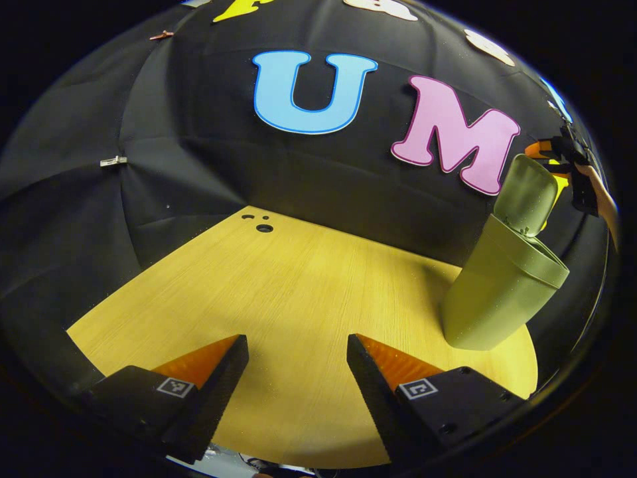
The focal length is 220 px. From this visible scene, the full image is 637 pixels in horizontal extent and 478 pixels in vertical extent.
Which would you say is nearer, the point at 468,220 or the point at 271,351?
the point at 271,351

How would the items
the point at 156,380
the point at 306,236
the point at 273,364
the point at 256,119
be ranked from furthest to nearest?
the point at 306,236 > the point at 256,119 > the point at 273,364 > the point at 156,380

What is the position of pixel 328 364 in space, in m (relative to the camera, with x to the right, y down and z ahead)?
(0.022, 0.232, 0.293)

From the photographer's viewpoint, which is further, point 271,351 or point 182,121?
point 182,121

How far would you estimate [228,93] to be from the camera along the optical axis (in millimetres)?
445

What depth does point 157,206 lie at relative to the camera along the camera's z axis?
0.596 meters

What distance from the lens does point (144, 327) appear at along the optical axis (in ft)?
0.785

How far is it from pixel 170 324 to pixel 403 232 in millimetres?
685

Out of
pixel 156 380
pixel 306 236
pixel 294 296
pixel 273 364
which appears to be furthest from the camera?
pixel 306 236

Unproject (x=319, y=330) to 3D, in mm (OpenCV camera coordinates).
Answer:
(6, 191, 361)

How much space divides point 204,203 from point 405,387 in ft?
2.648

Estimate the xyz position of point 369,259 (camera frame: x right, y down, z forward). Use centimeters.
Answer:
(16.1, 7.2, 64.4)

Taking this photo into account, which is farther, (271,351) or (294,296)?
(294,296)

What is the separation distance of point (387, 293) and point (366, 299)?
0.238 ft

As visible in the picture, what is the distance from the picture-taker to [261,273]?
0.471 meters

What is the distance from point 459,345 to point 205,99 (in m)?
1.012

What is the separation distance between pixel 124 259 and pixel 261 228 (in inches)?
21.94

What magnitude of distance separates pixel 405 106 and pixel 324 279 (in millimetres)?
549

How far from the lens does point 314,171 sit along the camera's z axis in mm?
591

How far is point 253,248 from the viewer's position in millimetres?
559

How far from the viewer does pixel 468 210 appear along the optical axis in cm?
52.6

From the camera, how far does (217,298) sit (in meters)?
0.364

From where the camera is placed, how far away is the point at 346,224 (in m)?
0.692
